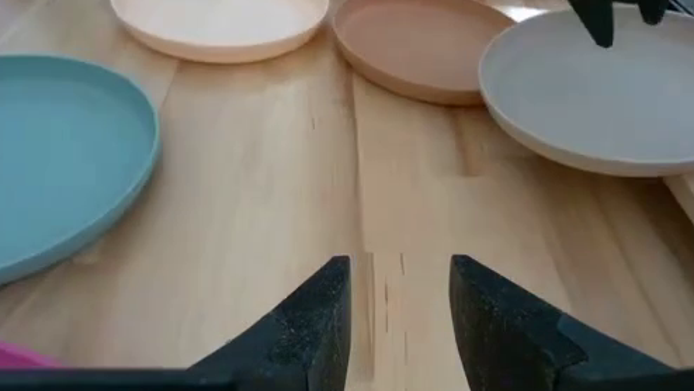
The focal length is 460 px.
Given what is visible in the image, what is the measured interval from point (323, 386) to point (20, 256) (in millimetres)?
195

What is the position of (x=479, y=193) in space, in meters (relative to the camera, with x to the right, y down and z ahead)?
(0.086, -0.001, 0.291)

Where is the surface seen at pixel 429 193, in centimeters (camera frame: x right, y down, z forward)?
(5.2, -0.1, 28.6)

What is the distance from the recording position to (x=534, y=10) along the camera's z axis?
1.642ft

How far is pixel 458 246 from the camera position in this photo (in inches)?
10.23

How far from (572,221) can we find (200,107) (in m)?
0.259

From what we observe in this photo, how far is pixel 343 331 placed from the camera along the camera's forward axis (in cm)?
8.7

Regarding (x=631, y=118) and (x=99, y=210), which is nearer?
(x=99, y=210)

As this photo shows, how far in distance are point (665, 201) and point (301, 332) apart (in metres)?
0.327

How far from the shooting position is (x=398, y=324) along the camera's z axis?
0.729 feet

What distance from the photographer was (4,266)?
0.202m

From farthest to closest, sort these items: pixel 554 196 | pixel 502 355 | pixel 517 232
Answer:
pixel 554 196, pixel 517 232, pixel 502 355

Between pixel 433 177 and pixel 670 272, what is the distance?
0.151m

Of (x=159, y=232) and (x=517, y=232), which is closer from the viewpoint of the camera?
(x=159, y=232)

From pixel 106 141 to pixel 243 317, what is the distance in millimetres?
150

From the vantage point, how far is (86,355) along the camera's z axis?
197 mm

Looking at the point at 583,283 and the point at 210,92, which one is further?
the point at 210,92

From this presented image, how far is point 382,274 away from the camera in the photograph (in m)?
0.241

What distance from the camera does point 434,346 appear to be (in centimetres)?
21.6

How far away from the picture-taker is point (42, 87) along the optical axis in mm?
309

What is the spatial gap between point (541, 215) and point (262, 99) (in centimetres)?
20.9

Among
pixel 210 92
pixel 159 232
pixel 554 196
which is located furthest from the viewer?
pixel 210 92

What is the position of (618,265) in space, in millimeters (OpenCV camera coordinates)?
(160, 41, 262)
